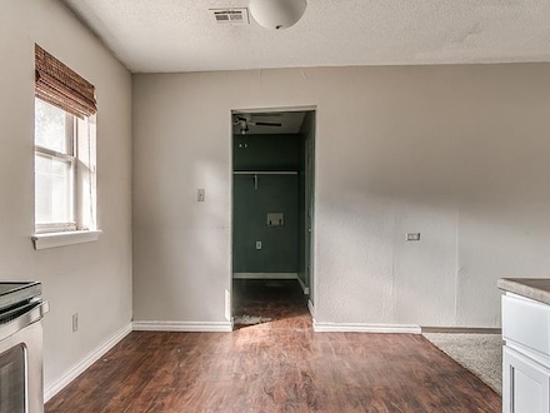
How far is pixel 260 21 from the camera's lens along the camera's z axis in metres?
2.49

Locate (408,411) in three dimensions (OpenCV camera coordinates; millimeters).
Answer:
(757, 1160, 2079)

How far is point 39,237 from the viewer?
226 centimetres

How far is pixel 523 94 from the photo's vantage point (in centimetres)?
349

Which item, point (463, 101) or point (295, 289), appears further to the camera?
point (295, 289)

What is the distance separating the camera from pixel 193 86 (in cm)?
380

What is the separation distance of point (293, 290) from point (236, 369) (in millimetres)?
2997

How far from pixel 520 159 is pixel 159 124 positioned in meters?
3.42

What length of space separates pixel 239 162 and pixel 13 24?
15.6ft

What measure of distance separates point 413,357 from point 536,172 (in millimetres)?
2094

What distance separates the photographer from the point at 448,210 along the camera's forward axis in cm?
354

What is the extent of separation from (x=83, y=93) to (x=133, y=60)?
0.90 meters

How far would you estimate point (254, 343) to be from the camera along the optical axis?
330cm

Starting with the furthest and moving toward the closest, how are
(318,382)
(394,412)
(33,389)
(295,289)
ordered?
(295,289) → (318,382) → (394,412) → (33,389)

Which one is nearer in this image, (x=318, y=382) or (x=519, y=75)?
(x=318, y=382)

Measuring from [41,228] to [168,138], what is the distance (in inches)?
62.2

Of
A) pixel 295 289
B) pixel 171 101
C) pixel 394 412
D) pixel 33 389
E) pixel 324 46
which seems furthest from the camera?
pixel 295 289

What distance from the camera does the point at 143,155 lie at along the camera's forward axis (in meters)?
3.81

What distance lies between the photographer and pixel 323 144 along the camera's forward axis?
3.69m

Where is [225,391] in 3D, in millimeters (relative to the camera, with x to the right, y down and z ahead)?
(-302, 1153, 2371)

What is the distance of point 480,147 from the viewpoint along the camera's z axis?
139 inches

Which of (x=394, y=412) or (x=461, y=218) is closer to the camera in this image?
(x=394, y=412)

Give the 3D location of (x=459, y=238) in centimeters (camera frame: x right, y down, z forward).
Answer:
(174, 30, 350)
